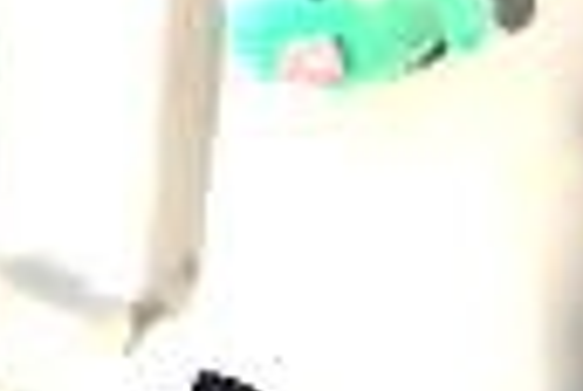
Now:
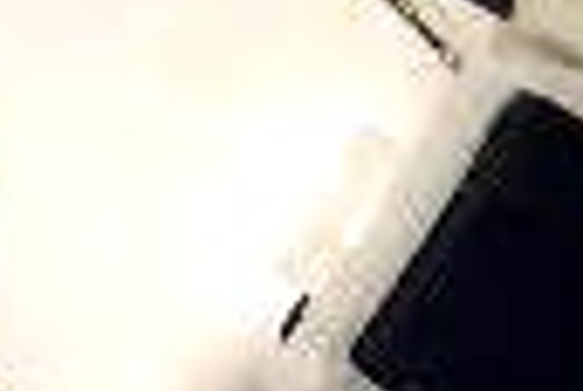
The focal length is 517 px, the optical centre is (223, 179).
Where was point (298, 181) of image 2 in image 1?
[515, 350]
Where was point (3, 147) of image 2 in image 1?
[251, 282]
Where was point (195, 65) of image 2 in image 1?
[457, 263]
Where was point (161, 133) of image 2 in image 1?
[416, 303]
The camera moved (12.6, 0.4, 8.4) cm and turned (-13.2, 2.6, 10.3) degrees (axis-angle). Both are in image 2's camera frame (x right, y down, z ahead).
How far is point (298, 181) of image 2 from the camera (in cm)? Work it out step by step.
In image 1: (515, 350)
Lens distortion: too large to triangulate
Estimated depth ≈ 18.1 cm
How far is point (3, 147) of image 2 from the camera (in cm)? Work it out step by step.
In image 1: (251, 282)
Lens distortion: too large to triangulate
Estimated depth ≈ 26.7 cm
